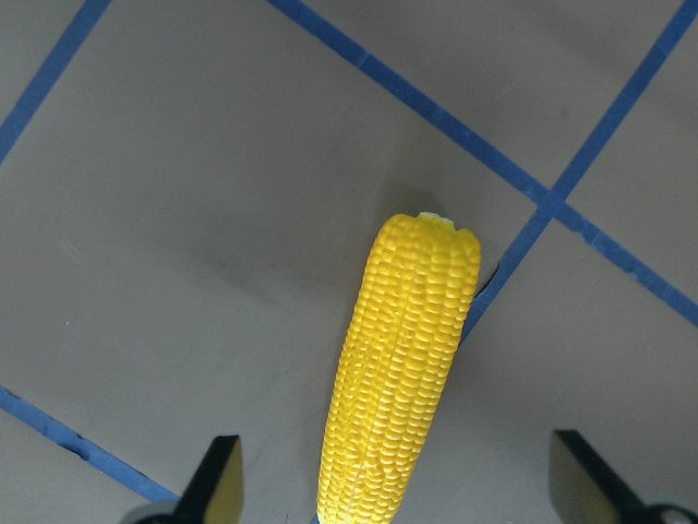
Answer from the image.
The gripper-frame move from the fingertips to the corn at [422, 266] is 17 millimetres to the right, 51 millimetres up and 57 millimetres forward.
